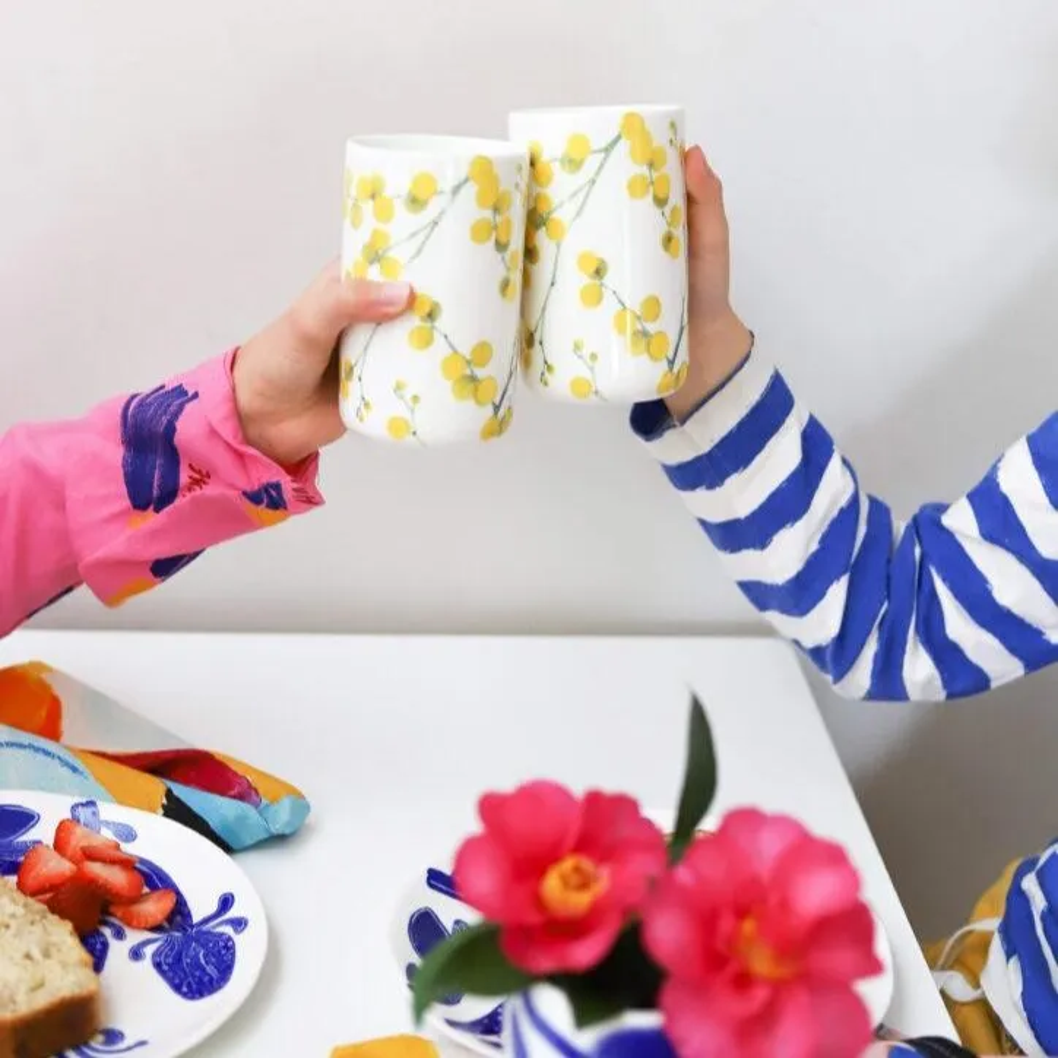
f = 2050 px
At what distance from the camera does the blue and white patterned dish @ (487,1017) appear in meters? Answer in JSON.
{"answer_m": 0.789}
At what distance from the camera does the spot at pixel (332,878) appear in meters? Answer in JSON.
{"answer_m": 0.905}
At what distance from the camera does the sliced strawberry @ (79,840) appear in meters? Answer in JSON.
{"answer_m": 0.867}
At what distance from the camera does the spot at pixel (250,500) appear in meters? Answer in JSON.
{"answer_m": 0.944}
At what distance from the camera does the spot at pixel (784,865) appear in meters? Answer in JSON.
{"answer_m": 0.570}
